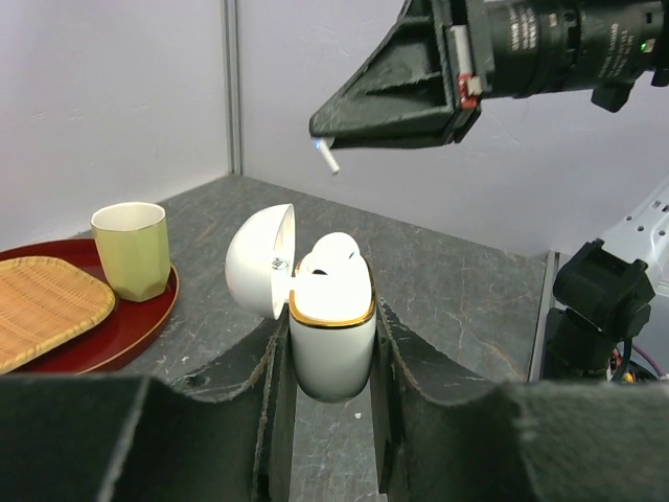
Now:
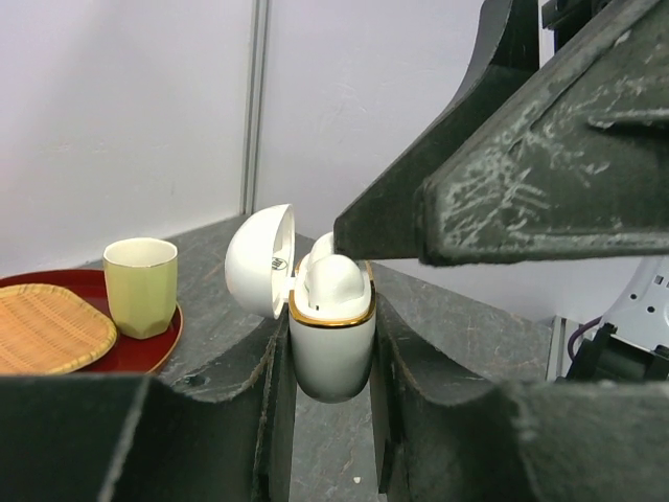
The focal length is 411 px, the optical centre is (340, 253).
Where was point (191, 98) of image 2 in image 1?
[164, 54]
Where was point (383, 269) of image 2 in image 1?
[375, 217]
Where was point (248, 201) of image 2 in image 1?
[235, 159]
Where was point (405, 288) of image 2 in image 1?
[398, 234]
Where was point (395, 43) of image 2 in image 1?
out of view
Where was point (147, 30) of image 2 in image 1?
out of view
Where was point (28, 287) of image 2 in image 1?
[22, 260]
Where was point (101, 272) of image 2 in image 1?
[93, 240]
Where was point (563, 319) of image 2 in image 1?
[557, 253]
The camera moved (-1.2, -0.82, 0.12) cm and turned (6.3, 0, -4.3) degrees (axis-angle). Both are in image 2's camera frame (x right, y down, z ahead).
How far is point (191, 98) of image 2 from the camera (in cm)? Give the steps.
Match in image 1: (164, 54)
Lens distortion: small
Without the rotation = (164, 54) rotated by (-6.3, 0, 4.3) degrees = (185, 95)
Disparity in x = 185 - 191 = -6 px, too small to triangulate
Depth ≈ 79.1 cm
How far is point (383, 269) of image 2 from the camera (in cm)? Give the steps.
Match in image 1: (375, 217)
Lens distortion: small
Without the rotation = (375, 217) rotated by (-6.3, 0, 4.3) degrees = (376, 265)
Disparity in x = 376 - 383 = -7 px, too small to triangulate
Depth ≈ 82.8 cm
